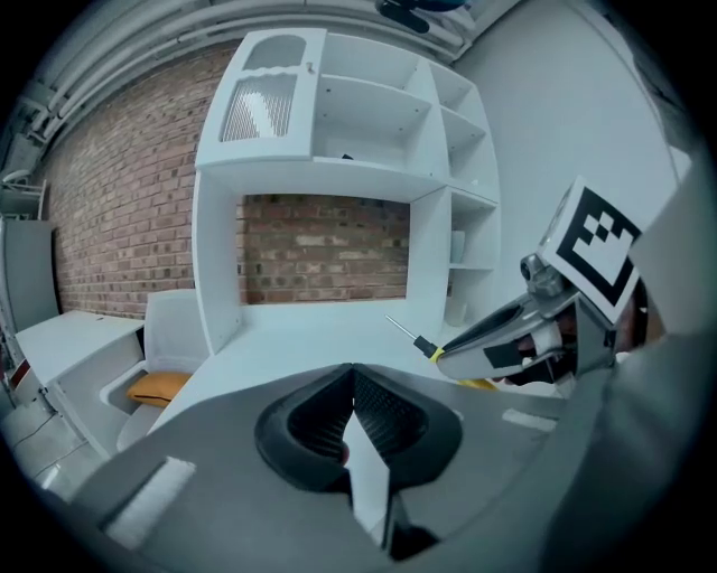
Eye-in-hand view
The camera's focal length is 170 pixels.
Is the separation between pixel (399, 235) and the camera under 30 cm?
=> no
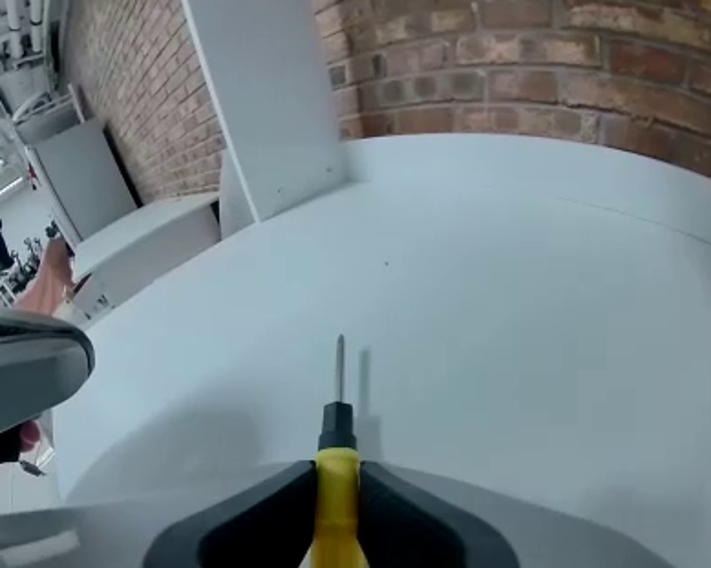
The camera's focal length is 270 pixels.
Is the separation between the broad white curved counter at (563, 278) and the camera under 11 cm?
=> no
